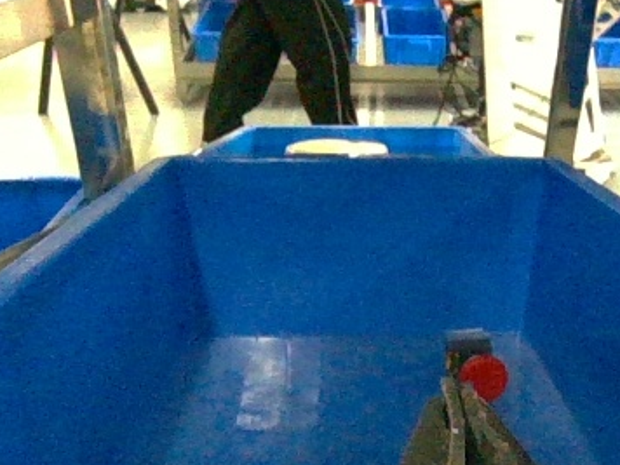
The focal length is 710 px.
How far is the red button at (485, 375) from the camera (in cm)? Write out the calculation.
Physical size ~ 3.5 cm
Edge pixels: (469, 361), (503, 390)
Size in pixels = sqrt((503 - 469)**2 + (390 - 361)**2) = 45 px
Distance from the camera = focal length * physical size / size in pixels = 710 * 3.5 / 45 = 55.2 cm
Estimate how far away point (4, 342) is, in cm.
29.0
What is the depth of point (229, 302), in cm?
64.7
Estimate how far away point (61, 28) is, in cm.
90.2
